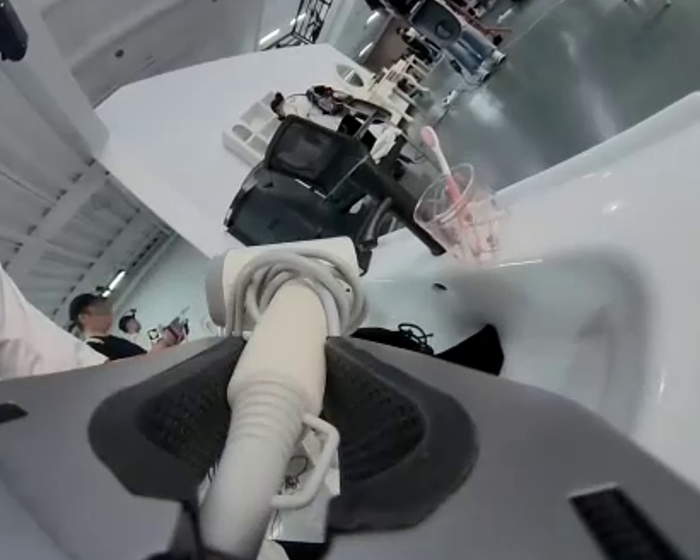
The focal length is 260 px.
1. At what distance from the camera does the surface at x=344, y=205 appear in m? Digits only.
1.60
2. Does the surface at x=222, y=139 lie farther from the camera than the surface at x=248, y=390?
Yes.
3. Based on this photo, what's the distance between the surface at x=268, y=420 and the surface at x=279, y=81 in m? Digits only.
4.06
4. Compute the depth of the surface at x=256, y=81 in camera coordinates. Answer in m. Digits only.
2.71
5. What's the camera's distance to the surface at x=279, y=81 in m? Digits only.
2.86
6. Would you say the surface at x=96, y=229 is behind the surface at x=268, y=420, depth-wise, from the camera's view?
Yes.
